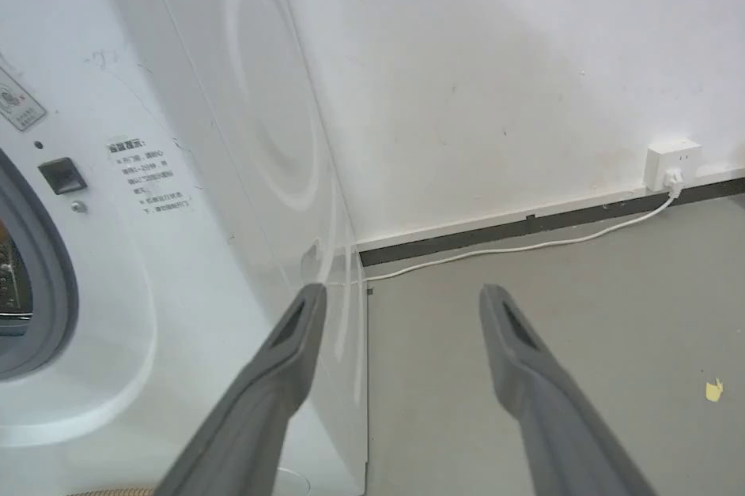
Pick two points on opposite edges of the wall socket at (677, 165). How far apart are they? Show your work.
Real size ≈ 10.8 cm
Opposite edges: (646, 165), (698, 165)
Apparent size = 698 - 646 = 52 px
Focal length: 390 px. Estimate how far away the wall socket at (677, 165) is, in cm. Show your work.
Depth = focal length × real size / apparent size = 390 × 10.8 / 52 = 81.0 cm
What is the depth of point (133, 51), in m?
0.196
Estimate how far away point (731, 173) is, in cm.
83.0
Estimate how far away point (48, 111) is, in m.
0.228
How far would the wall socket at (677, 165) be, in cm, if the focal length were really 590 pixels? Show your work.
Depth = focal length × real size / apparent size = 590 × 10.8 / 52 = 122.5 cm
